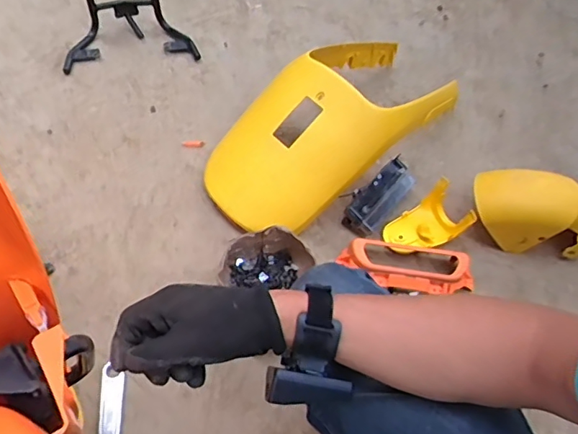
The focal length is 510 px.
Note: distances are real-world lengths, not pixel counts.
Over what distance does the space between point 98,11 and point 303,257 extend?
896mm

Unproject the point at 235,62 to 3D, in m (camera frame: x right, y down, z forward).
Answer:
(-0.142, -0.406, 1.349)

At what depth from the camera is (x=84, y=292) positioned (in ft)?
3.148

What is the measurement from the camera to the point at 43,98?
1204 mm

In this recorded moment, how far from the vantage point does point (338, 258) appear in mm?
1022

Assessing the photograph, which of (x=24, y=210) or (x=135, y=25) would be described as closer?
(x=24, y=210)

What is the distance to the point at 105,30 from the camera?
133.4 cm

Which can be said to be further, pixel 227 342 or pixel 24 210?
pixel 24 210

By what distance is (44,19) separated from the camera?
1.377 meters

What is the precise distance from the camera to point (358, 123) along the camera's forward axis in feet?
3.384

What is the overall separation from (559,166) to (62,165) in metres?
1.155

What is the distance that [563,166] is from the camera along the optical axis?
1.261m

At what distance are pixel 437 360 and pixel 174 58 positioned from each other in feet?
3.740

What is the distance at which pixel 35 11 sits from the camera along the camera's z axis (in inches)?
54.80

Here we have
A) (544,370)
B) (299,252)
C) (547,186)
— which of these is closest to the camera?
(544,370)

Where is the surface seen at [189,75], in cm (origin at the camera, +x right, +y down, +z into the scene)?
(-25.0, -35.6, 128.7)

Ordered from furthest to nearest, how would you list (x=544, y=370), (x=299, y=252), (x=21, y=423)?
1. (x=299, y=252)
2. (x=544, y=370)
3. (x=21, y=423)

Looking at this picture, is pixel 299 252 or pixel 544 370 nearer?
pixel 544 370

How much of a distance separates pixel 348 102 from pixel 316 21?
573 mm

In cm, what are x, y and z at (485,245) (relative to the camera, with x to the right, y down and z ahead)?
(40.6, 5.9, 108.2)

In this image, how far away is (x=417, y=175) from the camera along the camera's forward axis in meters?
1.174

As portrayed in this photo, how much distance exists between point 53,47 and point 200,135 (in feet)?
1.607

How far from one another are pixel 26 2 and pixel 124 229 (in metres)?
0.829
